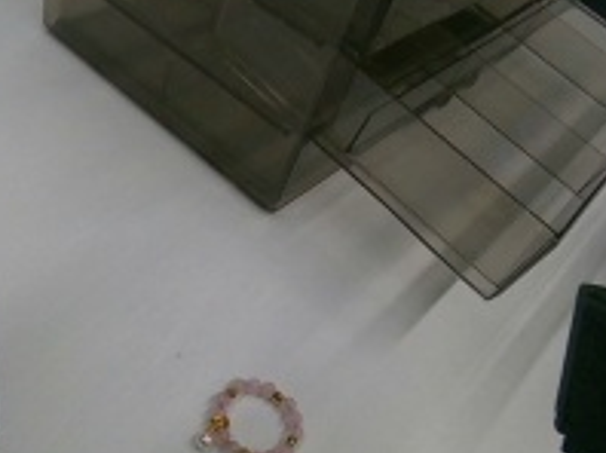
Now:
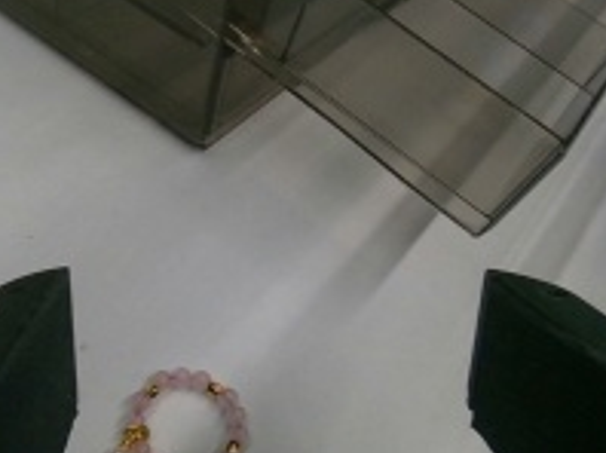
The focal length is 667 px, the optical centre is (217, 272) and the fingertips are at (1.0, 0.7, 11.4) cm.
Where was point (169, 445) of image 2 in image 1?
[244, 434]
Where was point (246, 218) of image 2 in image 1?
[305, 269]
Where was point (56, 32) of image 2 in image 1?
[160, 106]
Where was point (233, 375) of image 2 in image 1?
[292, 388]
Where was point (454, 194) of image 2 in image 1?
[471, 265]
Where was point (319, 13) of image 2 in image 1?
[380, 118]
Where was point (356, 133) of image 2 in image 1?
[397, 209]
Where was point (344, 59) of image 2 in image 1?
[386, 149]
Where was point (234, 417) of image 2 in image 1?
[292, 419]
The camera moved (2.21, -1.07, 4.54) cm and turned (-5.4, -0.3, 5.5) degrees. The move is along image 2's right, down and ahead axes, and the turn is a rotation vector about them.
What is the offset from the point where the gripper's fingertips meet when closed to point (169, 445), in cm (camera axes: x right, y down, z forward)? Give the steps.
Match in image 1: (244, 434)
Lens distortion: small
Without the rotation = (244, 434) rotated by (5.4, 0.3, -5.5) degrees = (259, 365)
Disparity in x = 259 - 169 = 90 px
Pixels from centre = 259 - 217 = 42 px
Depth = (focal length * move right - pixels from centre * move ahead) / disparity = (667 * 2.21 - 42 * 4.54) / 90 = (1474.07 - 190.68) / 90 = 1283.39 / 90 = 14.3 cm
Right of the camera = (x - centre x) * depth / focal length = (169 - 217) * 14.3 / 667 = -1.0 cm
Down from the camera = (y - centre y) * depth / focal length = (445 - 272) * 14.3 / 667 = 3.7 cm
Offset = (right, down, depth) - fingertips = (-1.0, 3.7, 14.3) - (1.0, 0.7, 11.4) = (-2.0, 3.0, 2.9) cm
Is that point where the fingertips would close? no
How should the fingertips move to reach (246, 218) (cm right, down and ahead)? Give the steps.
Match in image 1: (305, 269)
Lens distortion: small
Without the rotation = (305, 269) rotated by (5.4, 0.3, -5.5) degrees = (305, 197)
Disparity in x = 305 - 246 = 59 px
Pixels from centre = 305 - 217 = 88 px
Depth = (focal length * move right - pixels from centre * move ahead) / disparity = (667 * 2.21 - 88 * 4.54) / 59 = (1474.07 - 399.52) / 59 = 1074.55 / 59 = 18.2 cm
Right of the camera = (x - centre x) * depth / focal length = (246 - 217) * 18.2 / 667 = 0.8 cm
Down from the camera = (y - centre y) * depth / focal length = (218 - 272) * 18.2 / 667 = -1.5 cm
Offset = (right, down, depth) - fingertips = (0.8, -1.5, 18.2) - (1.0, 0.7, 11.4) = (-0.2, -2.2, 6.8) cm
Is that point where the fingertips would close? no
